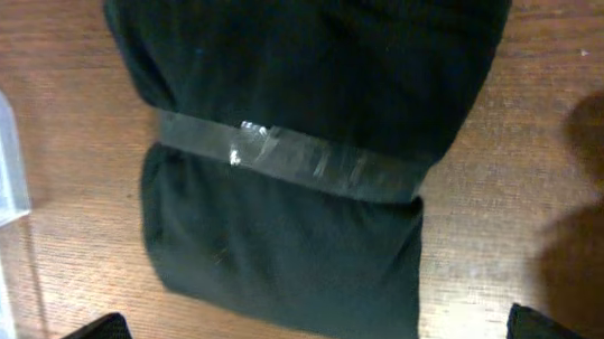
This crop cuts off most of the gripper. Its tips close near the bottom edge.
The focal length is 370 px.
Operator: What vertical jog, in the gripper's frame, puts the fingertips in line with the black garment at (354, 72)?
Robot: 6.1 cm up
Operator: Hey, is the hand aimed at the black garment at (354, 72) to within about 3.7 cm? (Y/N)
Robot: N
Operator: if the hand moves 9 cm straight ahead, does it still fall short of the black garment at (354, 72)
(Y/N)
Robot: N
